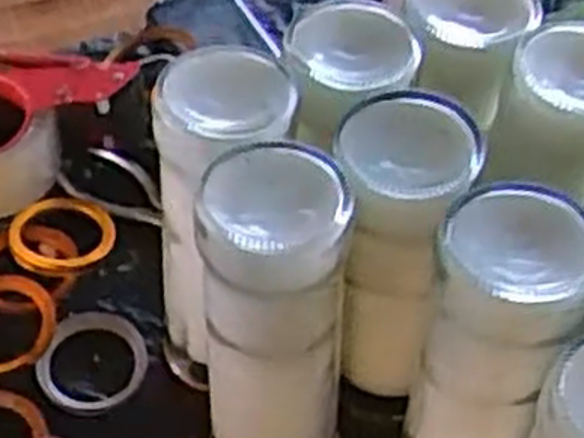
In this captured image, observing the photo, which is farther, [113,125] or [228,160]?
[113,125]

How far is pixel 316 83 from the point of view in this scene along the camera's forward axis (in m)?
0.526

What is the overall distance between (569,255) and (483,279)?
0.038 metres

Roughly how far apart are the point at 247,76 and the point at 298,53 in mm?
28

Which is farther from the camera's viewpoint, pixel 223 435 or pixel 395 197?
pixel 223 435

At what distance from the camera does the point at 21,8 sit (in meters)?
1.543

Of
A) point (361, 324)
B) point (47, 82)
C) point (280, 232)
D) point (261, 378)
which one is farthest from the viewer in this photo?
point (47, 82)

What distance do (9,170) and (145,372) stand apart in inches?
6.84

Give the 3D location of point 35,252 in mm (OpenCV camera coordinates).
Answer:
(-163, 21, 683)

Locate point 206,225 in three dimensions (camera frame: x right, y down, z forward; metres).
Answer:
(-0.036, 0.003, 0.460)

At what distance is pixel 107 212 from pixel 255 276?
0.271 meters

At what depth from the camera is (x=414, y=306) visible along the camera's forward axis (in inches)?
21.52

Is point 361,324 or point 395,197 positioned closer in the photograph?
point 395,197

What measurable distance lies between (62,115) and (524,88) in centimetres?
32.9

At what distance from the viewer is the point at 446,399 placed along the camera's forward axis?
20.35 inches

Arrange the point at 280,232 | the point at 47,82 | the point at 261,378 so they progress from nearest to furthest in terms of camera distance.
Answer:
the point at 280,232
the point at 261,378
the point at 47,82

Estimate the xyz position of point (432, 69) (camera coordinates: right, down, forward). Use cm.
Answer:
(7.2, -7.7, 57.4)

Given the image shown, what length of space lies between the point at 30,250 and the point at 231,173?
24.9 centimetres

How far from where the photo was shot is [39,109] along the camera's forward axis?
70.9 centimetres

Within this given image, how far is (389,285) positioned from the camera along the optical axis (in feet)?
1.761

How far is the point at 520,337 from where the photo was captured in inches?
18.36

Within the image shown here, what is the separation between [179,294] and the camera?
586 millimetres

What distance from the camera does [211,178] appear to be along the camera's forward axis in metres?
0.474
